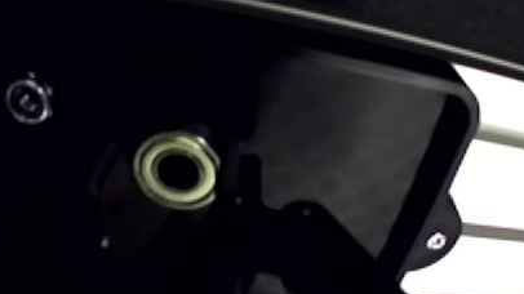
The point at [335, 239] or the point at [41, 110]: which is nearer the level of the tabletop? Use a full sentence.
The one that's lower is the point at [41, 110].
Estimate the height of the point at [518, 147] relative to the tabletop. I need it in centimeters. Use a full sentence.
Measured up from the tabletop, the point at [518, 147] is at 0.0 cm.
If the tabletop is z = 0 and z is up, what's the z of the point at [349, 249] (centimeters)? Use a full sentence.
Relative to the tabletop, the height of the point at [349, 249] is 7.6 cm.
